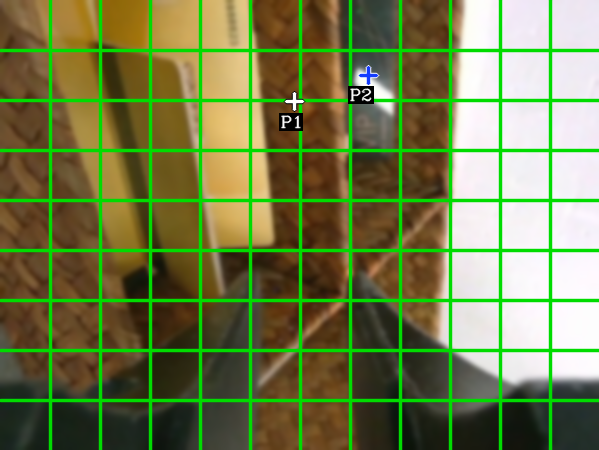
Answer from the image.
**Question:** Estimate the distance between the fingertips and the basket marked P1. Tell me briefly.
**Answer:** 68 millimetres.

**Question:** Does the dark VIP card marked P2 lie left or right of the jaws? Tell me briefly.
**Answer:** Right!

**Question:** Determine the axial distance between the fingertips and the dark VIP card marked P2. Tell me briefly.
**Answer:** That'd be 139 millimetres.

